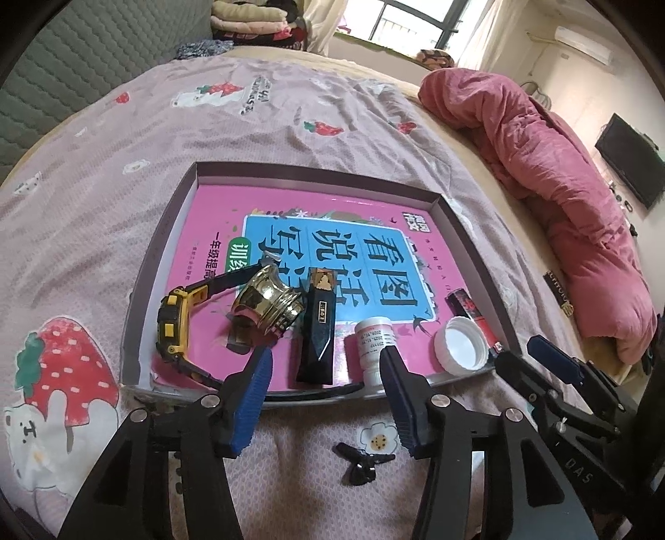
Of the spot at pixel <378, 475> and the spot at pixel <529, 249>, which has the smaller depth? Comparing the spot at pixel <378, 475> and the spot at pixel <529, 249>, the smaller distance from the camera belongs to the spot at pixel <378, 475>.
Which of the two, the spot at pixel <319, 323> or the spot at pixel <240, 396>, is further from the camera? Of the two, the spot at pixel <319, 323> and the spot at pixel <240, 396>, the farther is the spot at pixel <319, 323>.
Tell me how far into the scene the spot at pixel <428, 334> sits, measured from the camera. The spot at pixel <428, 334> is at a depth of 0.203 meters.
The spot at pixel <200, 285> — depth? The picture puts the spot at pixel <200, 285> at a depth of 0.147 meters.
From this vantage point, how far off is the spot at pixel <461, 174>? The camera is separated from the spot at pixel <461, 174> by 0.412 meters.
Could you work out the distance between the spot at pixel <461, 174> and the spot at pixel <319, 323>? The vector from the spot at pixel <461, 174> to the spot at pixel <319, 323> has a length of 0.432 meters.
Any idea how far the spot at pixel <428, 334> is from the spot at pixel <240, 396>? A straight line from the spot at pixel <428, 334> to the spot at pixel <240, 396> would be 0.171 meters long.
